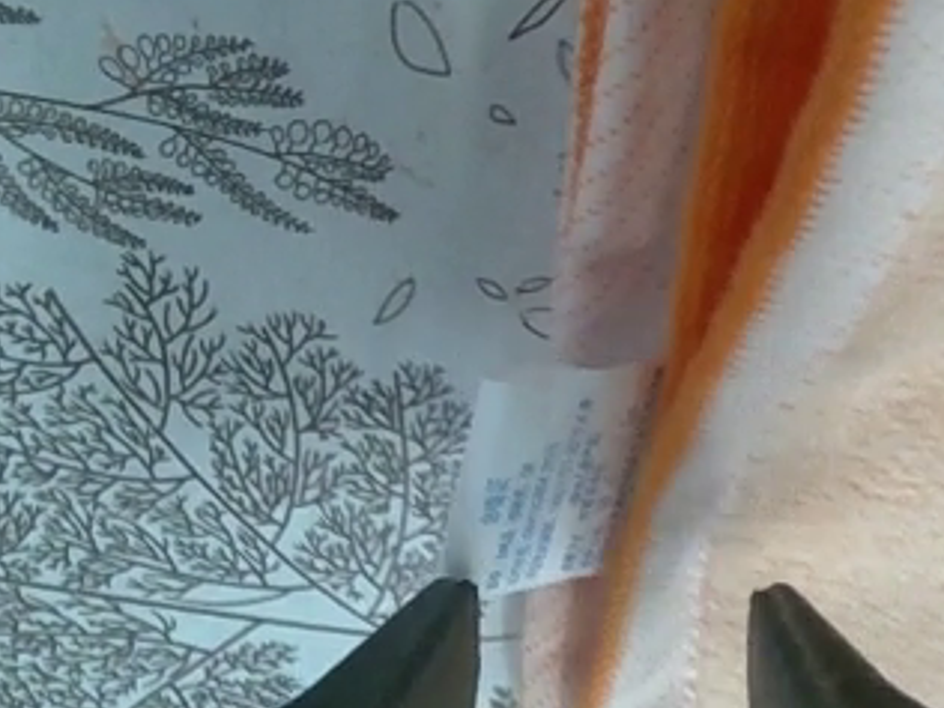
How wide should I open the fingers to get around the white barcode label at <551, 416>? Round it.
About 2 centimetres.
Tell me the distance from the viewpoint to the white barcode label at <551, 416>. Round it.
Maybe 17 centimetres.
